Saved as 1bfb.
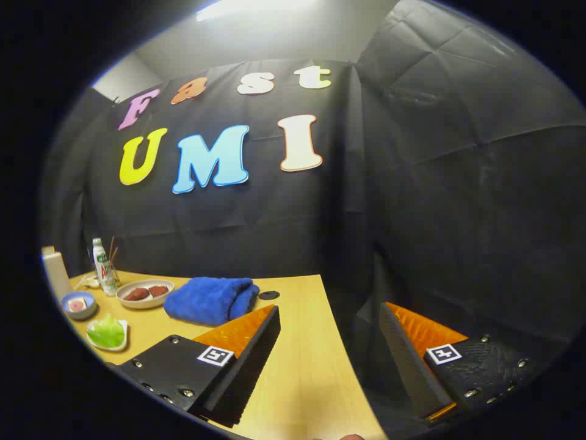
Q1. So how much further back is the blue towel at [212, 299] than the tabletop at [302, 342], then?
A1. 8.9 cm

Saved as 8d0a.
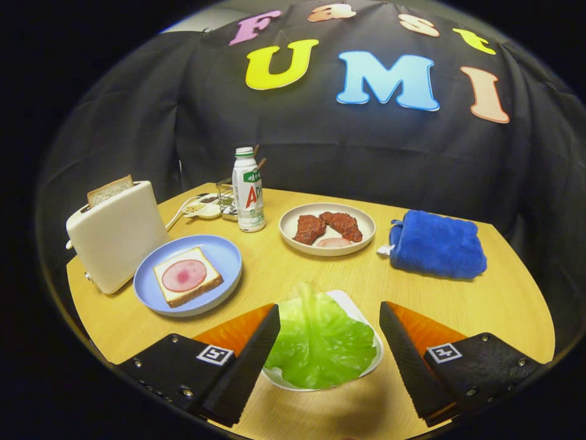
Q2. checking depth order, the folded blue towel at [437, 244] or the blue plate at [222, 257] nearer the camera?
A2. the folded blue towel

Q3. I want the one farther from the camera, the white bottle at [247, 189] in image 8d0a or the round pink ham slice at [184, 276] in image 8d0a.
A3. the white bottle

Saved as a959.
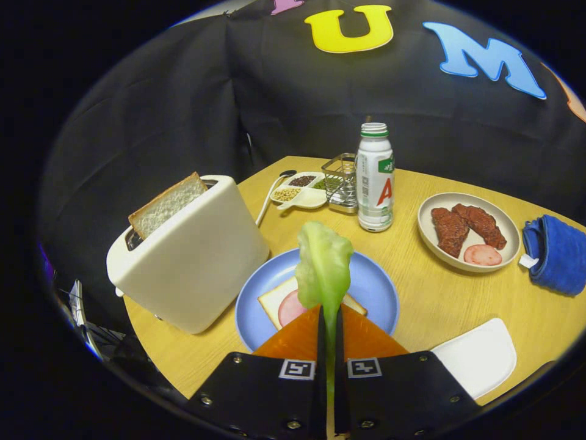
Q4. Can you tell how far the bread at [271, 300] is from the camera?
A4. 23.3 cm

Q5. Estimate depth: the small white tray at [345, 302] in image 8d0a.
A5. 23.6 cm

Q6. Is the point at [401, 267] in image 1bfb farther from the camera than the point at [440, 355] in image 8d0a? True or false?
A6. true

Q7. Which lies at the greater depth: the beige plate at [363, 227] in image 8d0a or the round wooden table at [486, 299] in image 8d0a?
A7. the beige plate

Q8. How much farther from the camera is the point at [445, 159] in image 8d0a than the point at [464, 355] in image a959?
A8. 38.7 cm

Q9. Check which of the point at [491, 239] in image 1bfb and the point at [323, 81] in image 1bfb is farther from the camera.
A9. the point at [323, 81] in image 1bfb

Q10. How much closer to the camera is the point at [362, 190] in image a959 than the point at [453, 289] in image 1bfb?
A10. 8.7 cm

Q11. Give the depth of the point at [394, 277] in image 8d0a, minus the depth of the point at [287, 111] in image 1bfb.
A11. -47.4 cm

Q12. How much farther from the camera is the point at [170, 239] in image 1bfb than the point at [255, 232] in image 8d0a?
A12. 26.1 cm

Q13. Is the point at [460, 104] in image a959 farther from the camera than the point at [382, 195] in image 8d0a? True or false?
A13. false

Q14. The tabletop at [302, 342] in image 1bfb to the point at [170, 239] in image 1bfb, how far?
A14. 73.2 cm

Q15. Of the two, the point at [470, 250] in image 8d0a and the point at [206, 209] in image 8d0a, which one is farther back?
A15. the point at [206, 209] in image 8d0a

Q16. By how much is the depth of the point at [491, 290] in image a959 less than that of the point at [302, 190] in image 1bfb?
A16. 59.6 cm

